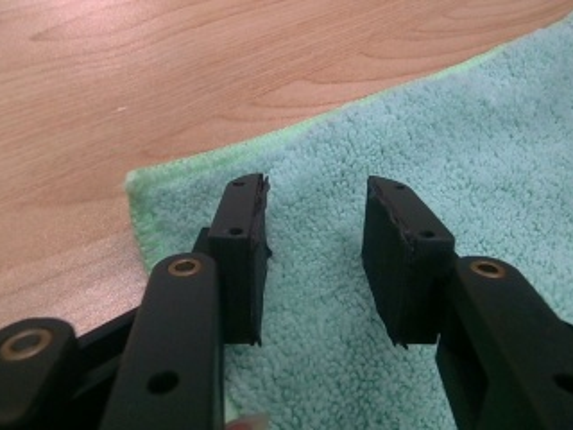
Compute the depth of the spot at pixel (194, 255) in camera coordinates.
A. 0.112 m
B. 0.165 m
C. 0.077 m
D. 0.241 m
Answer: C.
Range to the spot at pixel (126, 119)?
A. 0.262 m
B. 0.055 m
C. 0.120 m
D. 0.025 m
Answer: C.
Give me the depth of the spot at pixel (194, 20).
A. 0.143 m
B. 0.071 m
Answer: A.
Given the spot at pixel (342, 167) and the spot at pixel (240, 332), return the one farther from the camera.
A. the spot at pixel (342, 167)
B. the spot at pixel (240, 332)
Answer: A.
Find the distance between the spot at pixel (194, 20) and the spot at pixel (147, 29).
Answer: 0.017 m.
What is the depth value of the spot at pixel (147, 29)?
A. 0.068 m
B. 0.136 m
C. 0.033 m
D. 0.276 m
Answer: B.
